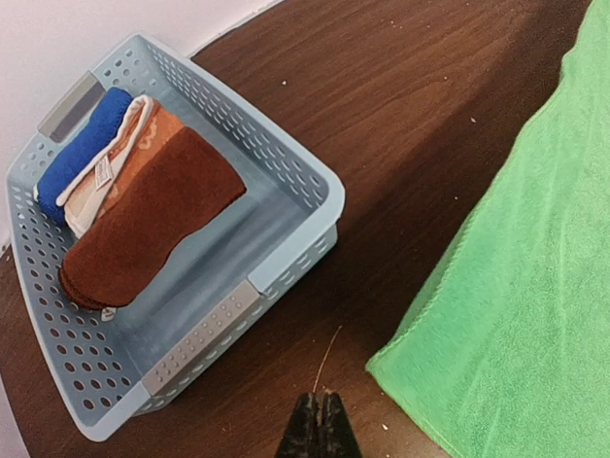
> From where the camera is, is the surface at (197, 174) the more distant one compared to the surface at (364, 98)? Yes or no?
no
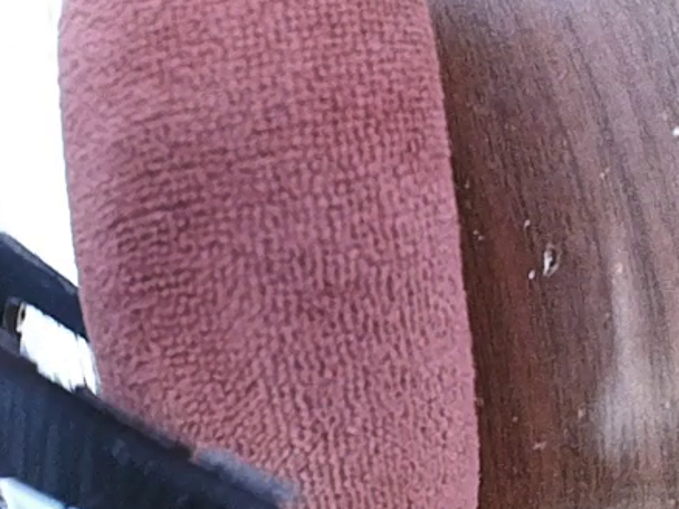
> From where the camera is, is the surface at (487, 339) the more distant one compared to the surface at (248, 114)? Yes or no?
yes
